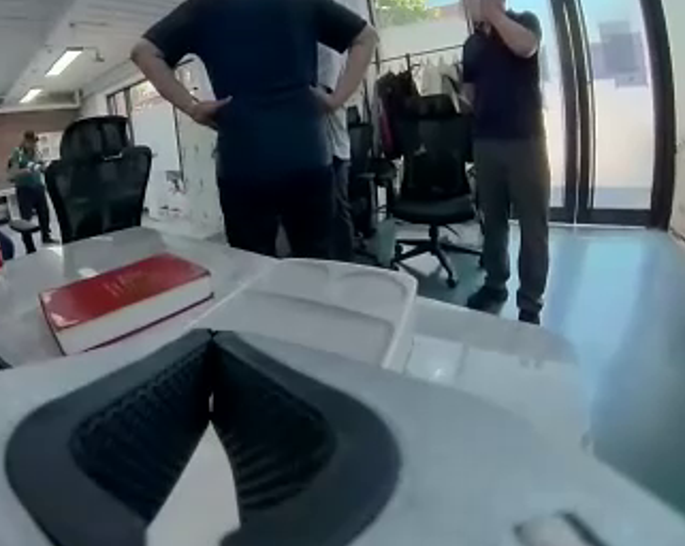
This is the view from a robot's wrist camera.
Work out how far the surface at (225, 263) is from the camera's viewpoint. Use cm. Number only.
68.5

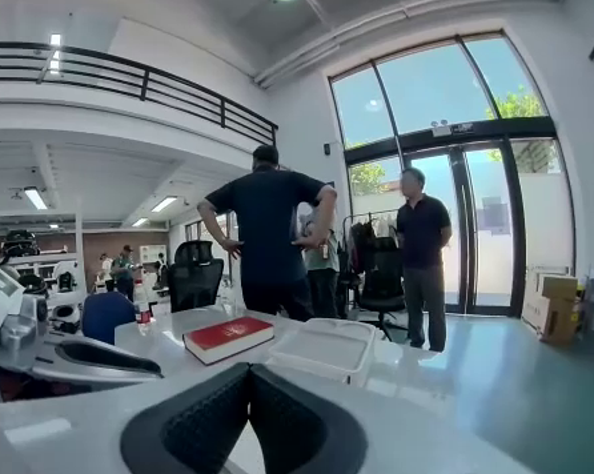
Work out how far the surface at (306, 157) is from the camera's viewpoint. Use cm. Number only.
366.0

